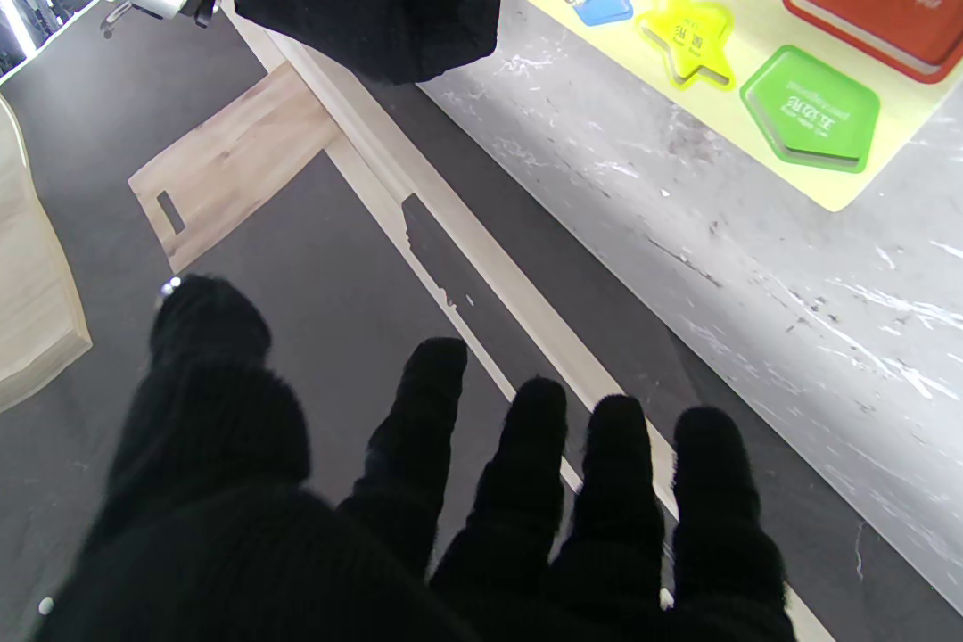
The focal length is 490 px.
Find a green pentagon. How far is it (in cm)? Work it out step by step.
Position in the image: (813, 111)
Edges: (748, 79), (870, 150)
Apparent size = sqrt((870 - 748)**2 + (150 - 79)**2) = 141 px
Real size ~ 4.6 cm
Distance = focal length * real size / apparent size = 490 * 4.6 / 141 = 16.0 cm
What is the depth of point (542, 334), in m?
0.518
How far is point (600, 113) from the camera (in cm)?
29.4
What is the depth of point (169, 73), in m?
0.754
